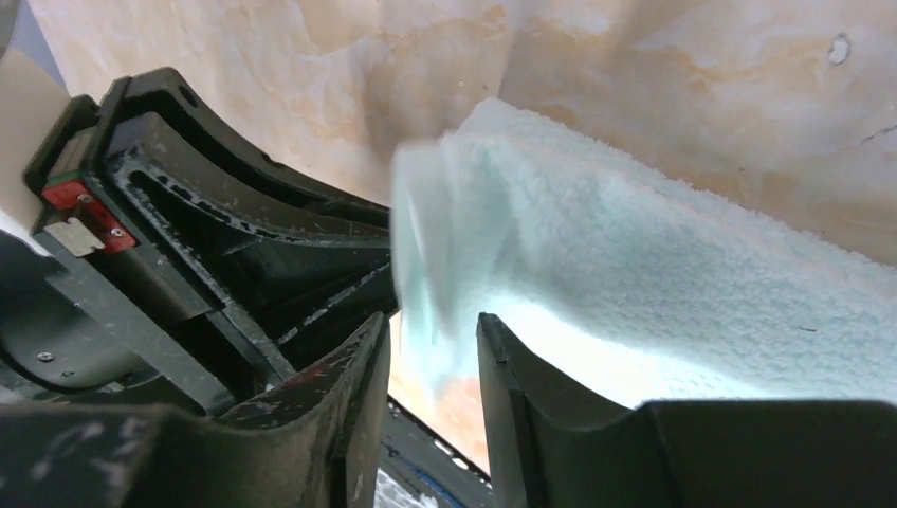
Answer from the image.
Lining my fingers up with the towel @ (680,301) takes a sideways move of 7.1 cm to the right.
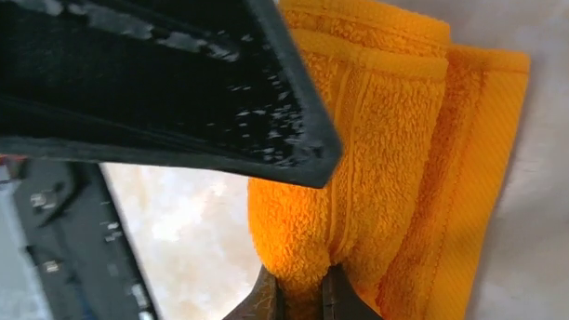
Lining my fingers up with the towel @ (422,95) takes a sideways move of 3.3 cm to the right.
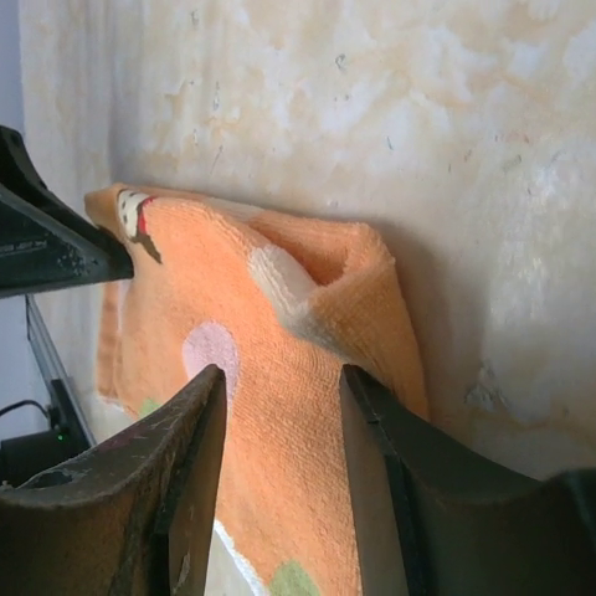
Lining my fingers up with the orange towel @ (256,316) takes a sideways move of 1.1 cm to the left.
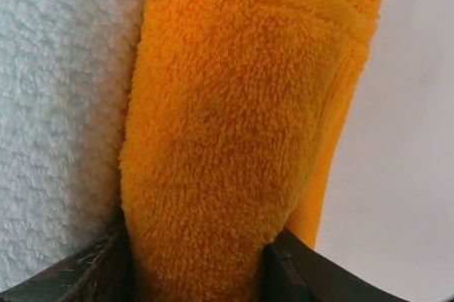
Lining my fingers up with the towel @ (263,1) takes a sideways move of 1.5 cm to the right.
